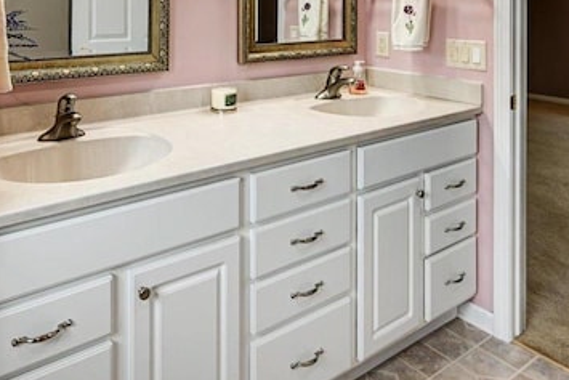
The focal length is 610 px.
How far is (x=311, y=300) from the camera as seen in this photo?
184cm

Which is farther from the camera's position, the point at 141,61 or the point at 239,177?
the point at 141,61

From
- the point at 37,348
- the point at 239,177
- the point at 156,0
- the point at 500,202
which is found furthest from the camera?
the point at 500,202

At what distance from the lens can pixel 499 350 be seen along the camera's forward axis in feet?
7.95

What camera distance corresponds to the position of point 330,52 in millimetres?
2627

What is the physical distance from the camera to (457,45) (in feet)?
8.04

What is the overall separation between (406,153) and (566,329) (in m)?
1.07

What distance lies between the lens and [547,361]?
2362 millimetres

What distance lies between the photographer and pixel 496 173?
2.42m

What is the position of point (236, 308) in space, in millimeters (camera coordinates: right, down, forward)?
(-128, 305, 1608)

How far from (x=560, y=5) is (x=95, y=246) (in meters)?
7.81

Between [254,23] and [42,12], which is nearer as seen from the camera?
[42,12]

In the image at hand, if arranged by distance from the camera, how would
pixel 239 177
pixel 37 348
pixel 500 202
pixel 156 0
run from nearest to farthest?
pixel 37 348, pixel 239 177, pixel 156 0, pixel 500 202

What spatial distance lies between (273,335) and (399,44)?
1.36 m

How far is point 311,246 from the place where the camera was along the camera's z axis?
70.8 inches

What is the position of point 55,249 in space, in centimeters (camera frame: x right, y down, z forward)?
(-47, 12, 121)

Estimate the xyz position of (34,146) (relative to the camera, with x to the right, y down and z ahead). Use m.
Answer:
(-0.69, -0.12, 1.61)

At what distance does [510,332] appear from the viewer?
2.49m

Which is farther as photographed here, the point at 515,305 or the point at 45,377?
the point at 515,305

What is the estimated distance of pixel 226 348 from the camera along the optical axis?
160 cm

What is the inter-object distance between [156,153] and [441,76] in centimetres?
131

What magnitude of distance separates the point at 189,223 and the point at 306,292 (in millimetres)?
499

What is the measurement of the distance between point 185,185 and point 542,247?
2531 millimetres
